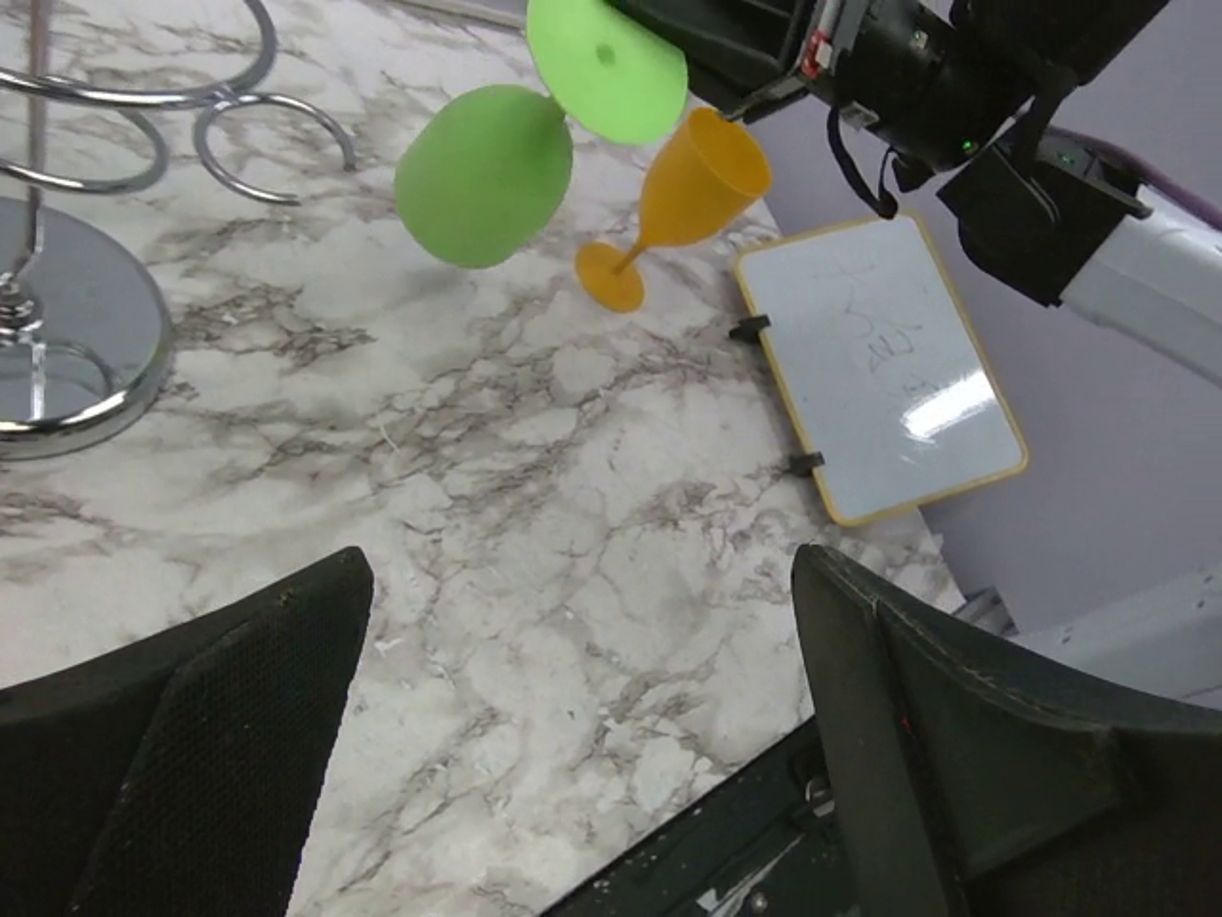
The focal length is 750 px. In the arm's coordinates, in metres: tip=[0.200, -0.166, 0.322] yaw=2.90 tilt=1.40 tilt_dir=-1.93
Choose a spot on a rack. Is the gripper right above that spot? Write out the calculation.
Rack: at (86, 333)
Where the gripper would land: (249, 748)
Gap right in the image ~ -0.125 m
Gap up in the image ~ 0.197 m
Image right, in the arm's axes = (cos(yaw), sin(yaw)) = (cos(2.90), sin(2.90)) = (-0.971, 0.239)
Image up, in the arm's axes = (-sin(yaw), cos(yaw)) = (-0.239, -0.971)
Move = gap right * image right + gap up * image up = -0.125 * (-0.971, 0.239) + 0.197 * (-0.239, -0.971) = (0.074, -0.221) m
Goal = tip + move = (0.200, -0.166) + (0.074, -0.221) = (0.274, -0.387) m
Distance to move = sqrt(0.074**2 + (-0.221)**2) = 0.233 m
Lined up (within 0.02 m)? 0.233 >= 0.02, so no
